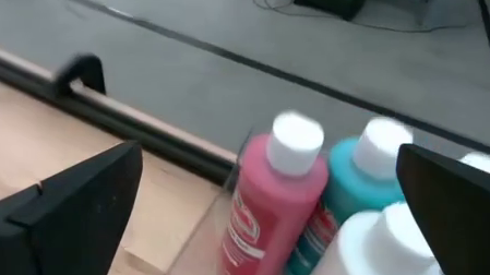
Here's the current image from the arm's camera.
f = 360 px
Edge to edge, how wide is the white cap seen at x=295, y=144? About 2.6 centimeters.
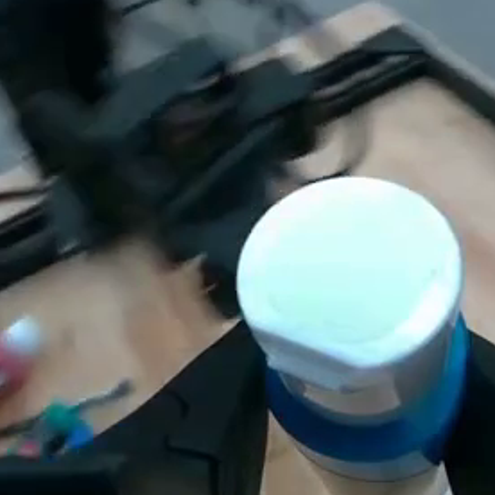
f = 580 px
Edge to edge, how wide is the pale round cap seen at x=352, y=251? About 2.7 centimeters.
